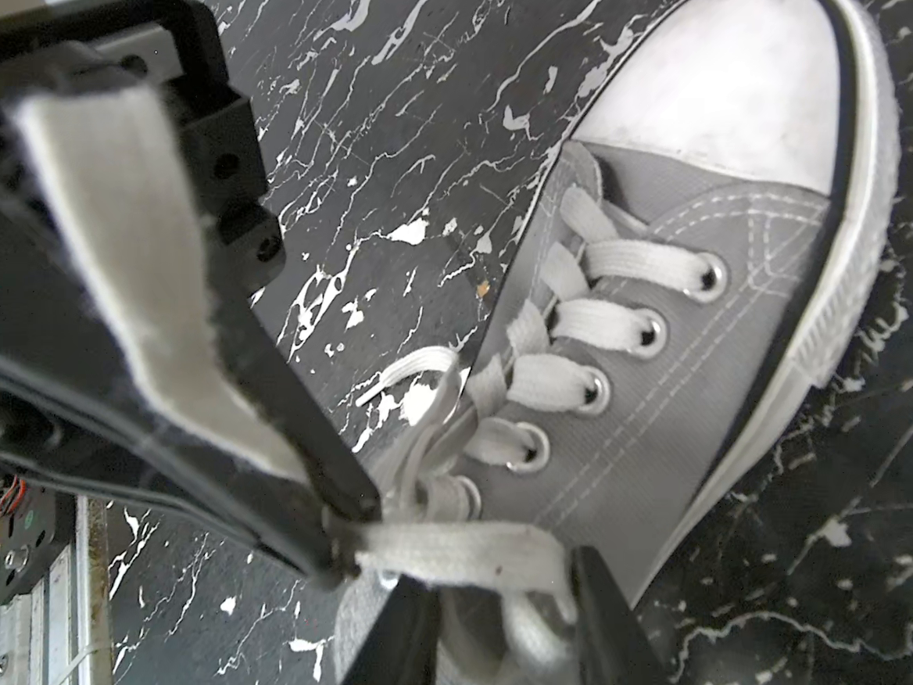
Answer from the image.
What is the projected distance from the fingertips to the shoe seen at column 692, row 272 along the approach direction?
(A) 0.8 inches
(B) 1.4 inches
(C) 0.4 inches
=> (B) 1.4 inches
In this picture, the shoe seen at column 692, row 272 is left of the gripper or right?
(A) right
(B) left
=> (A) right
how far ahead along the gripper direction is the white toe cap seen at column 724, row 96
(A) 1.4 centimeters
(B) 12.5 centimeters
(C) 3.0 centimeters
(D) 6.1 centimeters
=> (D) 6.1 centimeters
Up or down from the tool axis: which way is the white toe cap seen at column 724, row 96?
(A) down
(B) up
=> (B) up
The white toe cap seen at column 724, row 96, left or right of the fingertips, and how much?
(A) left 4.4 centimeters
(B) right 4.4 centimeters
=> (B) right 4.4 centimeters
